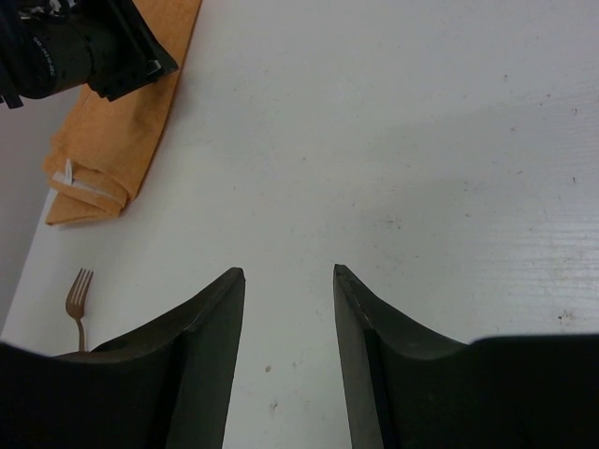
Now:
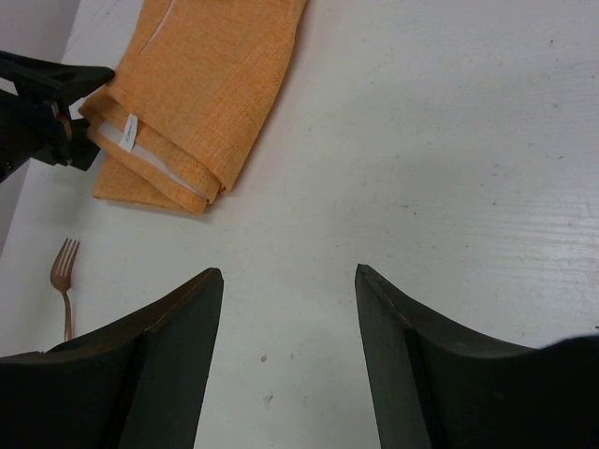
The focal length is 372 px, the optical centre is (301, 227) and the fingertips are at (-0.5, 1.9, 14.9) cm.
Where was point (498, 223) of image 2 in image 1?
[471, 232]
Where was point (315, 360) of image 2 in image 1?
[315, 367]
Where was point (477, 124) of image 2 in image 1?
[448, 148]
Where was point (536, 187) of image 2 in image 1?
[501, 199]
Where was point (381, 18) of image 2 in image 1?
[362, 61]
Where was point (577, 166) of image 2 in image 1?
[533, 179]
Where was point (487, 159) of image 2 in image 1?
[458, 177]
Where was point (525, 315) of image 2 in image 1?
[499, 311]
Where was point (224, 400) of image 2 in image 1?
[232, 412]
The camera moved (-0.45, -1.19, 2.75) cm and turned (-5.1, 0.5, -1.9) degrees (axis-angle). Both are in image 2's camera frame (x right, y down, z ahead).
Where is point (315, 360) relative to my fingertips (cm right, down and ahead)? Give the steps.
Same point in image 1: (315, 367)
Lens distortion: small
Corrected for the turn = (315, 367) rotated by (5.1, -0.5, 1.9) degrees = (307, 331)
Shift in y = 331 - 360 = -29 px
Pixels from centre = 331 - 227 = 104 px
Depth = (focal length · move down - pixels from centre · move ahead) / shift = (372 · (-1.19) - 104 · 2.75) / (-29) = (-442.68 - 286) / (-29) = -728.68 / (-29) = 25.1 cm
Right of the camera = (x - centre x) · depth / focal length = (315 - 301) · 25.1 / 372 = 0.9 cm
Down from the camera = (y - centre y) · depth / focal length = (360 - 227) · 25.1 / 372 = 9.0 cm
Offset = (right, down, depth) - fingertips = (0.9, 9.0, 25.1) - (-0.5, 1.9, 14.9) = (1.4, 7.1, 10.2) cm
Between the fingers? no
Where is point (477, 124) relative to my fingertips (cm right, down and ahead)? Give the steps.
Same point in image 1: (448, 148)
Lens distortion: small
Corrected for the turn = (448, 148) rotated by (5.1, -0.5, 1.9) degrees = (451, 118)
Shift in x = 451 - 477 = -26 px
Pixels from centre = 451 - 301 = 150 px
Depth = (focal length · move right - pixels from centre · move ahead) / shift = (372 · (-0.45) - 150 · 2.75) / (-26) = (-167.4 - 412.5) / (-26) = -579.9 / (-26) = 22.3 cm
Right of the camera ≈ 10.7 cm
Down from the camera ≈ -6.2 cm
Offset = (right, down, depth) - fingertips = (10.7, -6.2, 22.3) - (-0.5, 1.9, 14.9) = (11.2, -8.1, 7.4) cm
Between the fingers? no
